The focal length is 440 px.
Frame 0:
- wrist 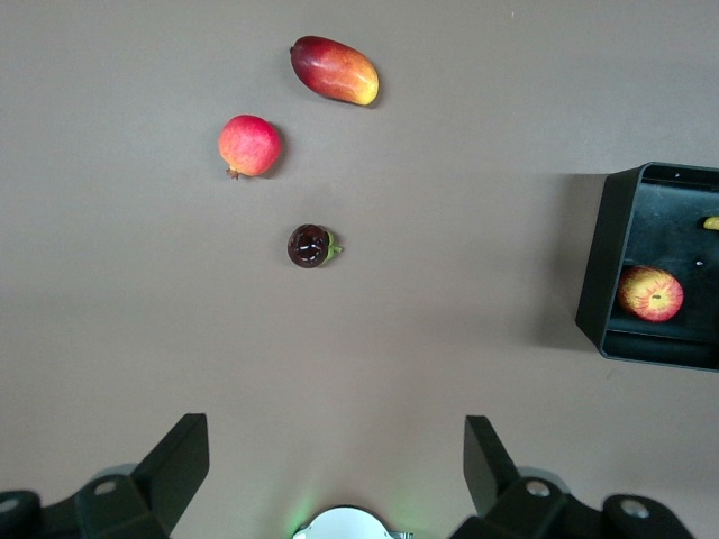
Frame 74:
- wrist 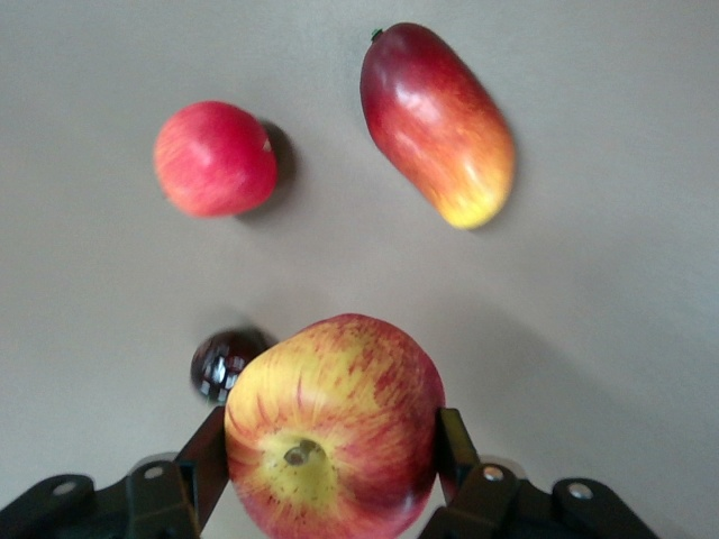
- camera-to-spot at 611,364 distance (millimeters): 281
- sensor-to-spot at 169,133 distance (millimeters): 272
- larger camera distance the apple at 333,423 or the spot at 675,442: spot at 675,442
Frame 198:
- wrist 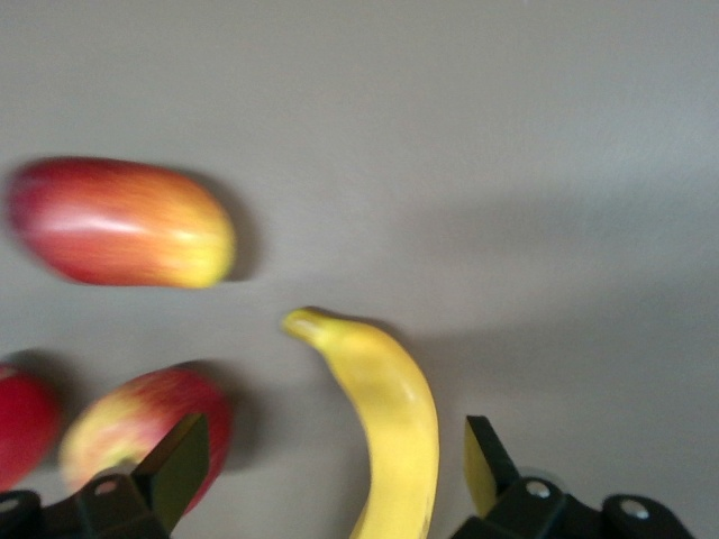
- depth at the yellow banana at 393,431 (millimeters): 213
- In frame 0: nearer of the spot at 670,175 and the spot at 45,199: spot at 670,175
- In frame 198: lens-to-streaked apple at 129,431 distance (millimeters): 206
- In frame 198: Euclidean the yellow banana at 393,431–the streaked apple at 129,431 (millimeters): 127
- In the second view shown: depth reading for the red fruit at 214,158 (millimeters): 264
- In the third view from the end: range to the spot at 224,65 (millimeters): 603
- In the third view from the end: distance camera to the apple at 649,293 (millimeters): 555
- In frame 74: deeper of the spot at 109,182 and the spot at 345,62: spot at 109,182
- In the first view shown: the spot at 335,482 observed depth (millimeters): 717
